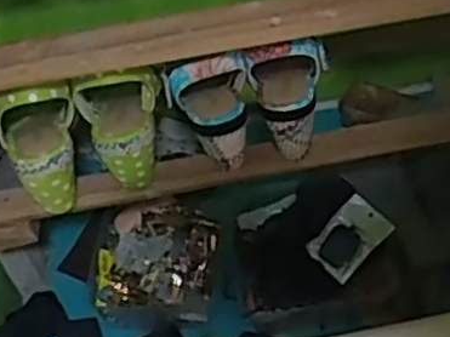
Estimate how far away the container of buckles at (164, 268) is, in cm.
100.6
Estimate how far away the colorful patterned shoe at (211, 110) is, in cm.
79.1
